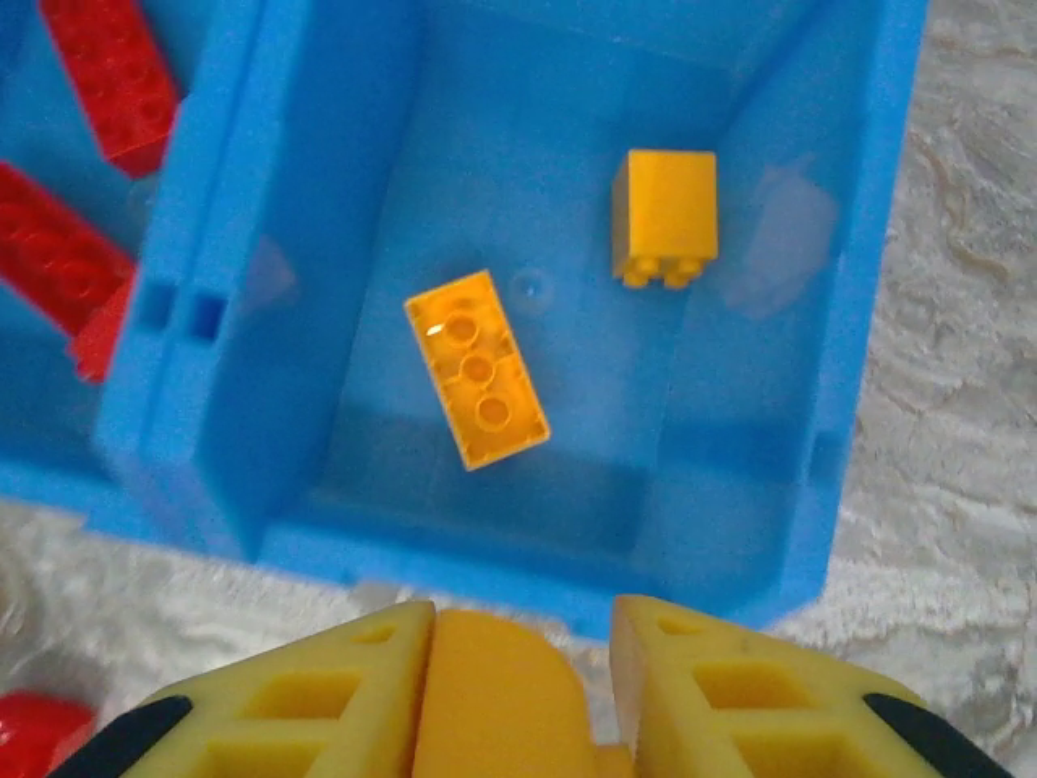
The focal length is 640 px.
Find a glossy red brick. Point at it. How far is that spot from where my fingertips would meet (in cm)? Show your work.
Where the fingertips would meet: at (527, 629), depth ≈ 9.3 cm
Glossy red brick: at (114, 60), depth ≈ 22.9 cm
Forward = object depth − fingertip depth = 22.9 − 9.3 = 13.6 cm
Right of the fingertips ≈ -15.0 cm
Down from the fingertips ≈ -15.6 cm
Straight-line distance = √(forward² + right² + down²) = √(13.6² + (-15.0)² + (-15.6)²) = 25.6 cm
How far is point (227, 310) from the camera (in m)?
0.138
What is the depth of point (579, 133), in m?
0.256
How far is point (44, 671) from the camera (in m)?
0.235
